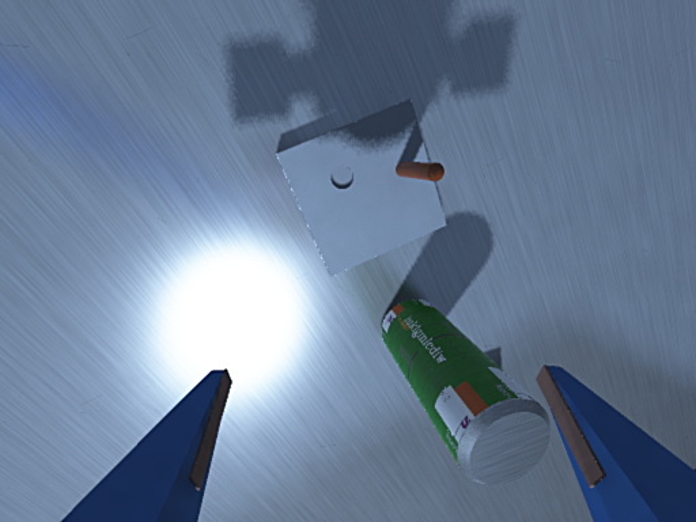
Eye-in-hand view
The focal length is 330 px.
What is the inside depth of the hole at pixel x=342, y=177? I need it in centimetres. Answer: approximately 0.5 centimeters
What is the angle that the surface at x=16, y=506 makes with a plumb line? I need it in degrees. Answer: approximately 90 degrees
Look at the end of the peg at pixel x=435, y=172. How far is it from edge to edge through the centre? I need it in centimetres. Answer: approximately 1.0 centimeters
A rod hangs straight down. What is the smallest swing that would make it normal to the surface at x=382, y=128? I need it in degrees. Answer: approximately 0 degrees
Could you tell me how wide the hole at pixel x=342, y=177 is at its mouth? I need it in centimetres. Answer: approximately 1.5 centimeters
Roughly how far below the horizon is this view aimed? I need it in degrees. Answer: approximately 69 degrees
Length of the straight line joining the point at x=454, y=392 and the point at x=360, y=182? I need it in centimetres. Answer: approximately 14.1 centimeters
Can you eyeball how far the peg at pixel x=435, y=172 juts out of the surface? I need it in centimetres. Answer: approximately 5.0 centimeters
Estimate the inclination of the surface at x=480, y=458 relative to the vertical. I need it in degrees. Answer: approximately 90 degrees
